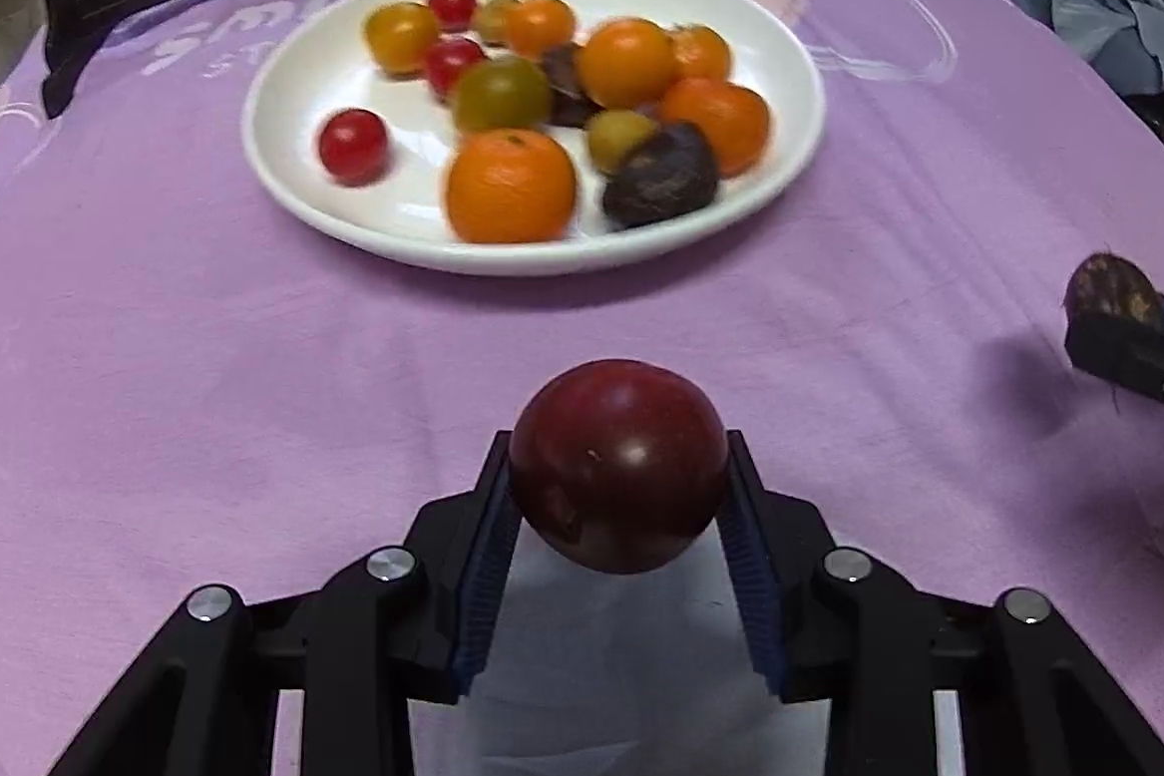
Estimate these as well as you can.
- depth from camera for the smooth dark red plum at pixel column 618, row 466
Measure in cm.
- 9.2cm.
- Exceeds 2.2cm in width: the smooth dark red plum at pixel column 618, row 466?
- Yes.
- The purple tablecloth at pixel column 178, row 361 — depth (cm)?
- 18.2cm.
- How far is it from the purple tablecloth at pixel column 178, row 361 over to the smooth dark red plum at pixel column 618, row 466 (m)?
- 0.184m.
